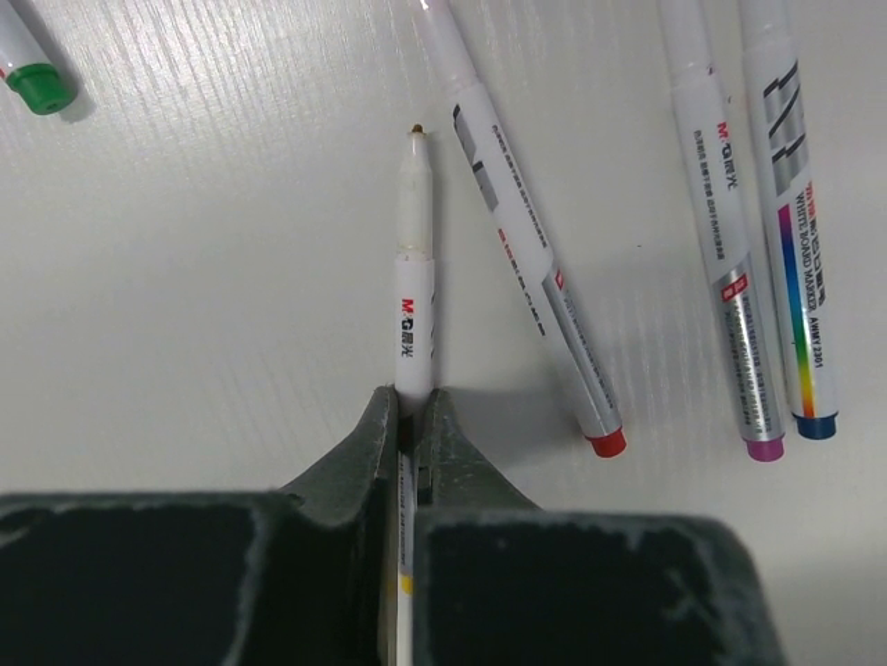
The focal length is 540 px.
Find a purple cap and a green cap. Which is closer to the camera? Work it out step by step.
Purple cap: pixel (765, 451), depth ≈ 14.5 cm
Green cap: pixel (38, 83), depth ≈ 12.3 cm
Depths: 12.3 < 14.5
Closer to the camera: green cap
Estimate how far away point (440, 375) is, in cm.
14.8
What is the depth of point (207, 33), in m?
0.124
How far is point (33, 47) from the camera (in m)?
0.122
